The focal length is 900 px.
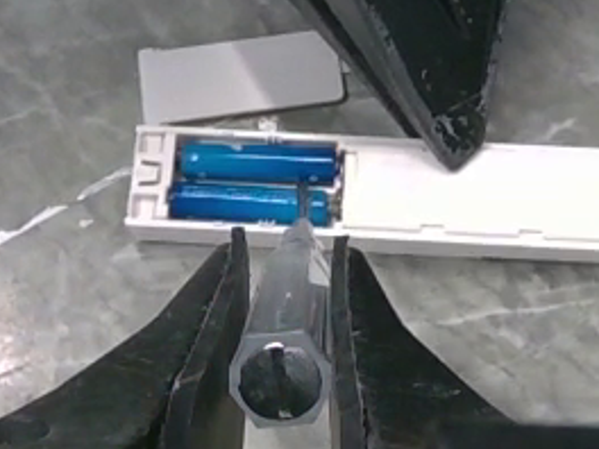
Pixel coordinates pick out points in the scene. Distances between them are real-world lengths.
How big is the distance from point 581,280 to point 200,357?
186mm

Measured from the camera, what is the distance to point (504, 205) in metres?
0.242

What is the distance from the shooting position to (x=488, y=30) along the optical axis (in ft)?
0.742

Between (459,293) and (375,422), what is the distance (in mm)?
184

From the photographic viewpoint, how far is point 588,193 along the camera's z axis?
24.2 centimetres

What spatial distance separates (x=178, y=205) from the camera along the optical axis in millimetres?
254

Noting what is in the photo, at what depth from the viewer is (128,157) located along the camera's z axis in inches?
10.67

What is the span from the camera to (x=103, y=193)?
269 millimetres

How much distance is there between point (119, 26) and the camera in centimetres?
28.1

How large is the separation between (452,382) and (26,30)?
0.230m

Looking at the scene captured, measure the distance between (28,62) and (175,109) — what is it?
0.165ft

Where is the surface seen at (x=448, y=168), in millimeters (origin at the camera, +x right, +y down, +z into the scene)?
(41, -15, 243)

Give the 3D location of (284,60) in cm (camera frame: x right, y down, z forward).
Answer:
(-0.5, -5.1, 27.5)

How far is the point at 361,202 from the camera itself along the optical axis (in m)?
0.244

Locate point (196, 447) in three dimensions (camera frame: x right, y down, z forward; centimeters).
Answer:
(-1.0, 2.1, 8.4)

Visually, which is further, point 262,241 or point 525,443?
point 262,241

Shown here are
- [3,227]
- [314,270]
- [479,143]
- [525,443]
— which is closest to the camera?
[525,443]

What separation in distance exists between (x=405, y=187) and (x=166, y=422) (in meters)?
0.171

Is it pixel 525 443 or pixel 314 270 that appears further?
pixel 314 270

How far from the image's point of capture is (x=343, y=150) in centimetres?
25.1

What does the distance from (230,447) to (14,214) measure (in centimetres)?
17.5

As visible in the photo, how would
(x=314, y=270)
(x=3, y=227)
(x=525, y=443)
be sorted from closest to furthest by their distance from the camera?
(x=525, y=443), (x=314, y=270), (x=3, y=227)
